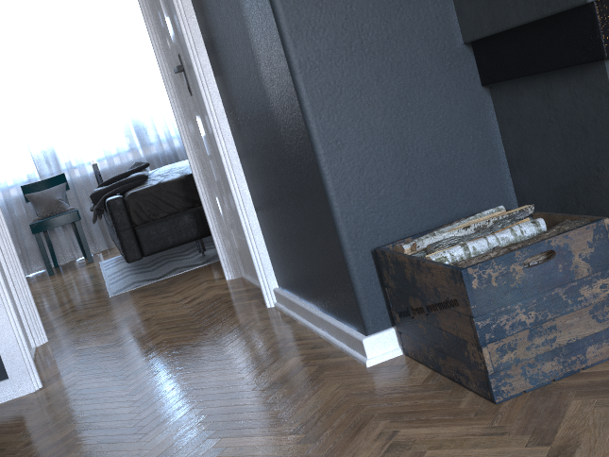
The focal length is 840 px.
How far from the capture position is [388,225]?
2.43 meters

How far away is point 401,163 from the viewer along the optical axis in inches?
95.5

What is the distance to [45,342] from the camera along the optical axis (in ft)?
13.7

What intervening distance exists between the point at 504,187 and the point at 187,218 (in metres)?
2.93

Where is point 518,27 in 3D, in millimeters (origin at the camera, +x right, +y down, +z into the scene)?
(551, -515, 2202)

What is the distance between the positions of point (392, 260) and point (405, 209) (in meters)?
0.24

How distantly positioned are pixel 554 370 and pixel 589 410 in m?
0.19

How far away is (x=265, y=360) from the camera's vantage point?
109 inches

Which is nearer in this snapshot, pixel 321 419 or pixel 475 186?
pixel 321 419

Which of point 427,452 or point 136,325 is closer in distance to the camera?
point 427,452

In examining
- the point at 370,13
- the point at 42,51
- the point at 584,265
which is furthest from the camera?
the point at 42,51

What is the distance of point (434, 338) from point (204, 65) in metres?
1.69

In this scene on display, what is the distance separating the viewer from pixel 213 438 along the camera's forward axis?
219cm

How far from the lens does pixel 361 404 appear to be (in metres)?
2.14

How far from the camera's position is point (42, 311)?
17.2 ft

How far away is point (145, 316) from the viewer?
4091mm

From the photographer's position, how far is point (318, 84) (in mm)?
2345

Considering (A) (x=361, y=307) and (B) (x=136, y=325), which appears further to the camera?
(B) (x=136, y=325)

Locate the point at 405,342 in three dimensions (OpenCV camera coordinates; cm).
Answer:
(29, 32, 237)

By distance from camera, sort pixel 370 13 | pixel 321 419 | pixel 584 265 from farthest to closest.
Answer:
pixel 370 13 → pixel 321 419 → pixel 584 265

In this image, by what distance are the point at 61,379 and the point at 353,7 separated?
192 cm

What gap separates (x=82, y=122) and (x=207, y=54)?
482 centimetres

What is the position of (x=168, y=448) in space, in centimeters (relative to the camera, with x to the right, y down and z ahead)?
(-37, 59, 222)
